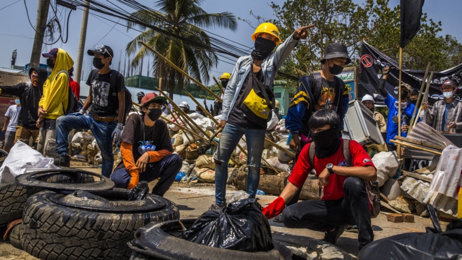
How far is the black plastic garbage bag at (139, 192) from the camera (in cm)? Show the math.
Edges: (130, 190), (149, 190)
True size: about 15.3 cm
Apparent size = 149 - 130 = 19 px
Focal length: about 360 px
Depth = focal length * true size / apparent size = 360 * 15.3 / 19 = 289.9 cm
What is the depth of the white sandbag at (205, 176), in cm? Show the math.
Edges: (195, 174), (215, 174)
True size: about 37.6 cm
Apparent size = 215 - 195 = 20 px
Depth = focal length * true size / apparent size = 360 * 37.6 / 20 = 676.8 cm
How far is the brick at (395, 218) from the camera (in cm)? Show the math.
Edges: (386, 217), (402, 217)
True size: about 19.1 cm
Apparent size = 402 - 386 = 16 px
Depth = focal length * true size / apparent size = 360 * 19.1 / 16 = 429.8 cm
